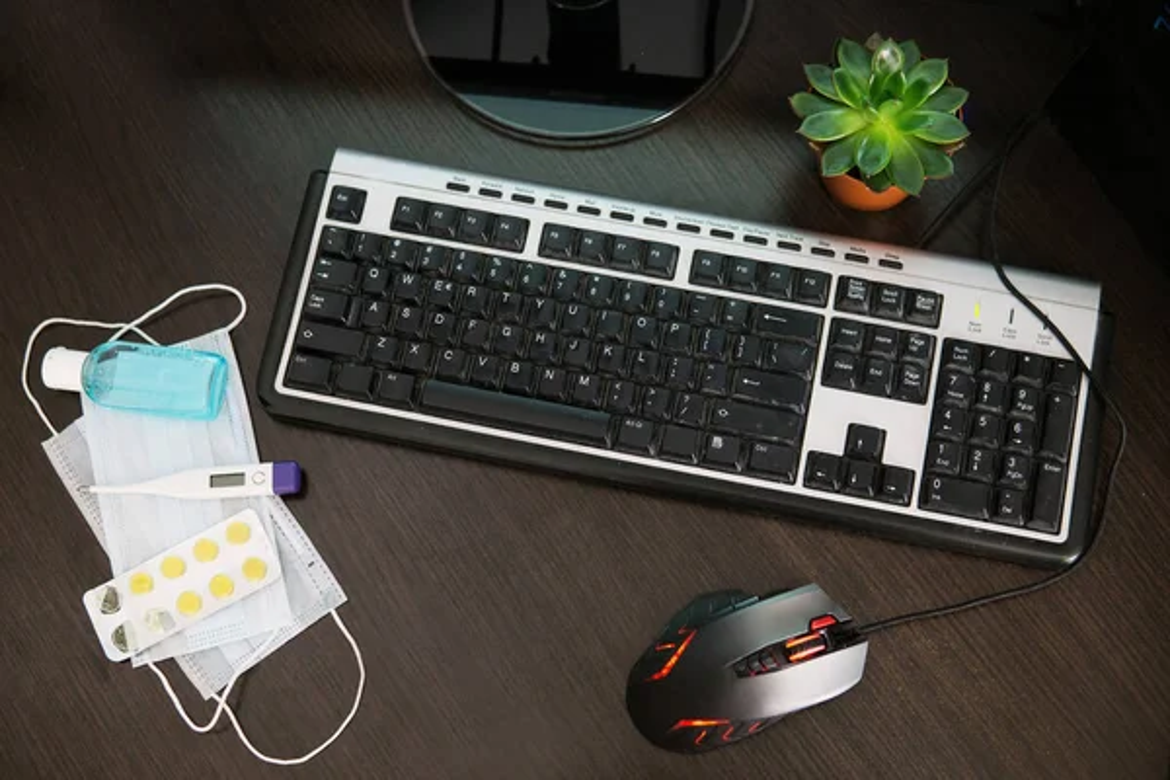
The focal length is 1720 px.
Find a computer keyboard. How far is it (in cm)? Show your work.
Location: (693, 355)
Opposite edges: (289, 279), (1096, 437)
Apparent size = √((1096 - 289)² + (437 - 279)²) = 822 px
Real size ≈ 44.7 cm
Distance from the camera = focal length · real size / apparent size = 1720 · 44.7 / 822 = 93.5 cm
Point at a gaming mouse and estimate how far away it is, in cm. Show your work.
Location: (741, 667)
Opposite edges: (626, 706), (851, 624)
Apparent size = √((851 - 626)² + (706 - 624)²) = 239 px
Real size ≈ 12.4 cm
Distance from the camera = focal length · real size / apparent size = 1720 · 12.4 / 239 = 89.2 cm
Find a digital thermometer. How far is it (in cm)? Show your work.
Location: (217, 482)
Opposite edges: (84, 490), (299, 476)
Apparent size = √((299 - 84)² + (490 - 476)²) = 215 px
Real size ≈ 11.7 cm
Distance from the camera = focal length · real size / apparent size = 1720 · 11.7 / 215 = 93.6 cm
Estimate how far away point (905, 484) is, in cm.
91.1
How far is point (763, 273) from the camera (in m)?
0.940
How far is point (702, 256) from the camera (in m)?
0.943
